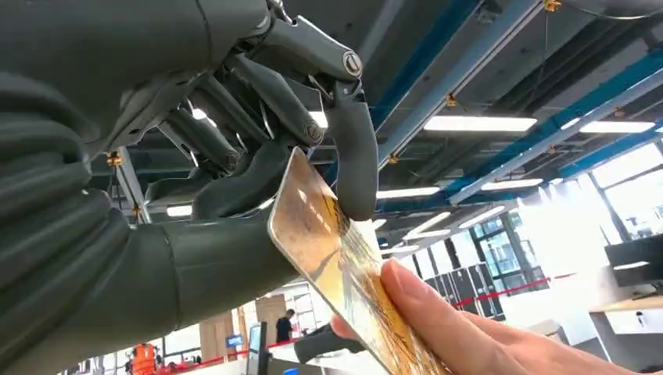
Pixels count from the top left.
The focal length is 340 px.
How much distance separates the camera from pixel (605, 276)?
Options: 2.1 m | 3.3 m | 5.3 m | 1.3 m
2.1 m
